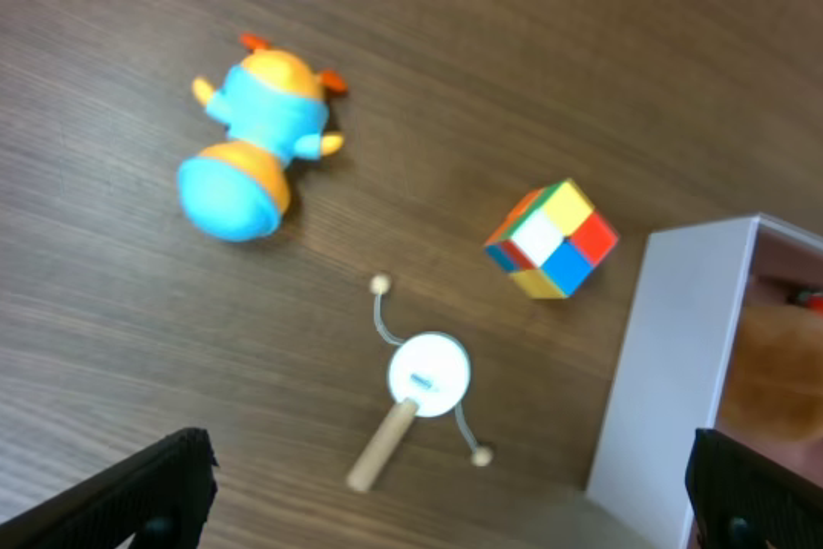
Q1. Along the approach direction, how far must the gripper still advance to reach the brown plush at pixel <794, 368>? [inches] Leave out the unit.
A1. 6.8

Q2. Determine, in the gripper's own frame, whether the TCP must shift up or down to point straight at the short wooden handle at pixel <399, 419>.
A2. down

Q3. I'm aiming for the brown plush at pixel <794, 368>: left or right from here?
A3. right

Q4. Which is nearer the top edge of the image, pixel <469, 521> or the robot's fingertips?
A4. the robot's fingertips

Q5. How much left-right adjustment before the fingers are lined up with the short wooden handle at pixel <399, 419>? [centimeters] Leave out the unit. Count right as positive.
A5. -3.1

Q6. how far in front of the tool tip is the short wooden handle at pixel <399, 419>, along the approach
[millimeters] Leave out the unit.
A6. 157

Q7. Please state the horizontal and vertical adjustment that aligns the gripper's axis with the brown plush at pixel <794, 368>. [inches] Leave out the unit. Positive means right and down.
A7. 8.1, 4.3

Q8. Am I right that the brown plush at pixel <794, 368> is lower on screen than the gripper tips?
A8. no

